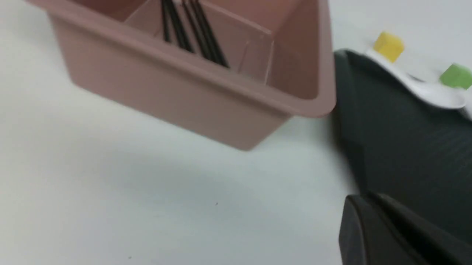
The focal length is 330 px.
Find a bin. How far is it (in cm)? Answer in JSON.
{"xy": [184, 88], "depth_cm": 22.8}
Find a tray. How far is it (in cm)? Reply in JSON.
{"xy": [405, 147], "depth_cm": 38.9}
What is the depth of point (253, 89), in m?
0.212
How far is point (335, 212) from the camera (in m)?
0.291
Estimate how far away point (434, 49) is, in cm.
64.2
